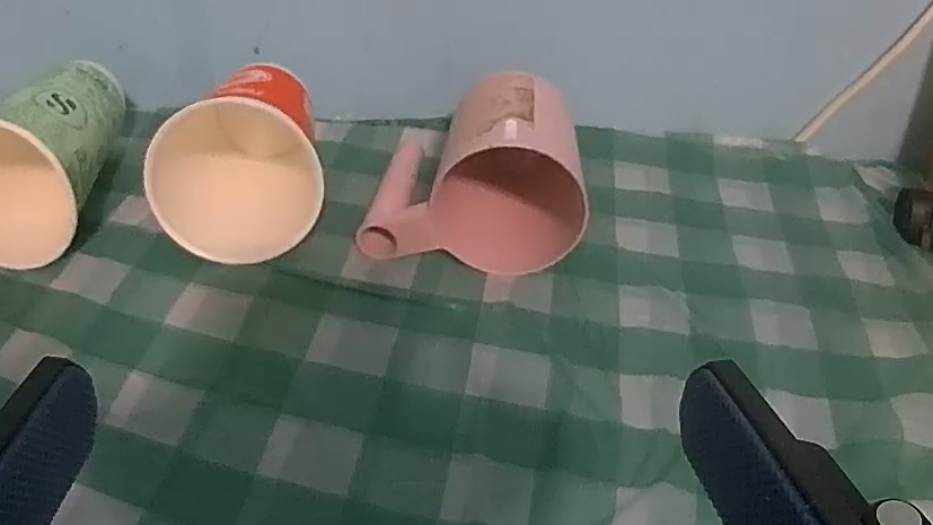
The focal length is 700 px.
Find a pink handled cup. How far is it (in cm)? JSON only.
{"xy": [508, 191], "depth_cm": 37.5}
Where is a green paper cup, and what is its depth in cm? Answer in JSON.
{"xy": [12, 176], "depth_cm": 35.2}
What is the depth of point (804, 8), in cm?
38.2
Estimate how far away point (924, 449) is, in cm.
22.4
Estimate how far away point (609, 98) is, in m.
0.438
